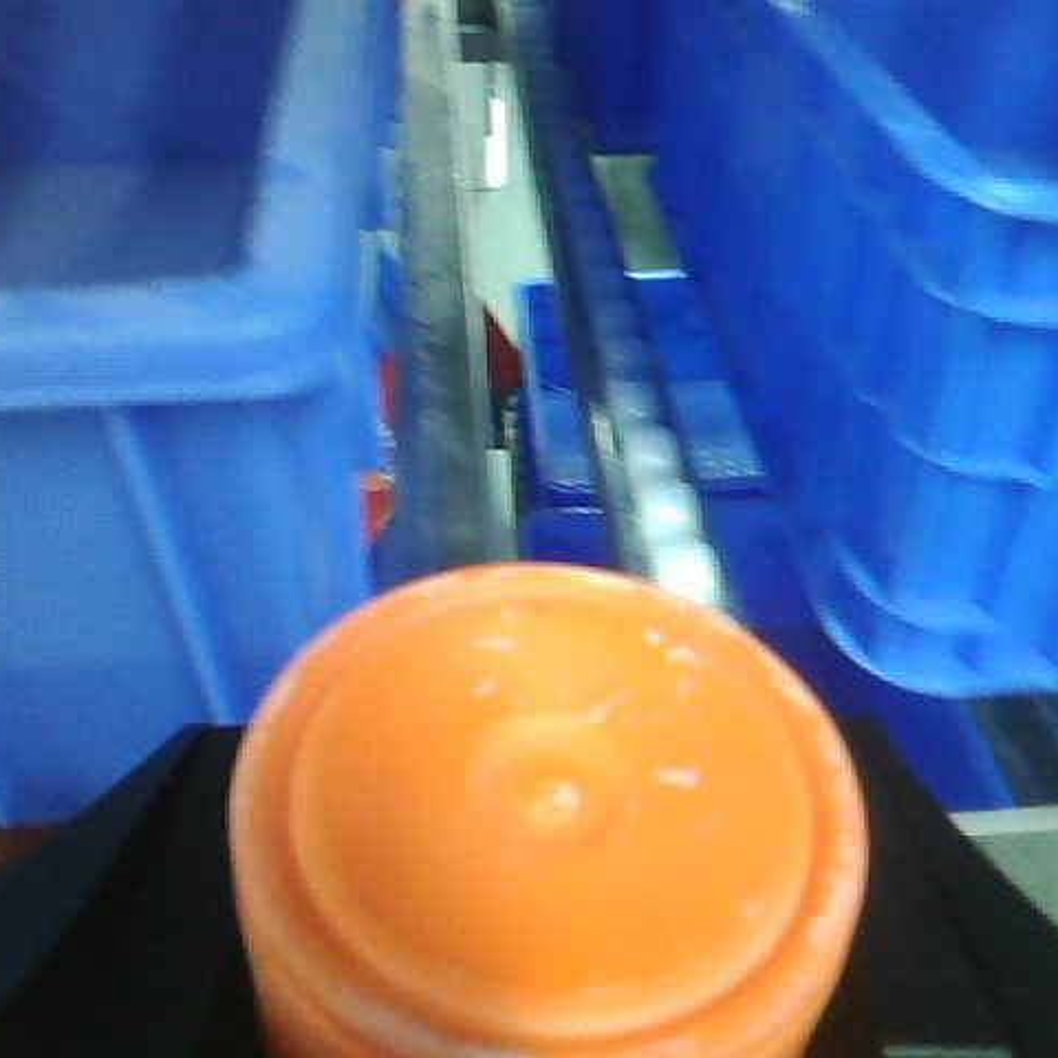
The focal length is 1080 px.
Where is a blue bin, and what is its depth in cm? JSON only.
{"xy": [102, 424], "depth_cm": 18.9}
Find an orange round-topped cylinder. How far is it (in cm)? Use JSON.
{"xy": [547, 816], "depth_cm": 7.9}
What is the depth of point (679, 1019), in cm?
6.9
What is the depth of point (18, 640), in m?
0.230
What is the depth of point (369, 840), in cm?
7.8
